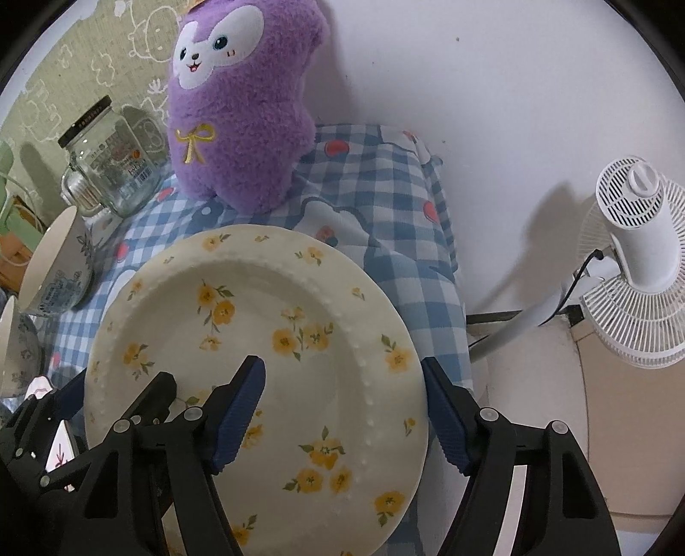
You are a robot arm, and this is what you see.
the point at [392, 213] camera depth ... 7 inches.
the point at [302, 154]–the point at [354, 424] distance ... 7 inches.
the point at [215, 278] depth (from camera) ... 6 inches.
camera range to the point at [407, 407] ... 4 inches.
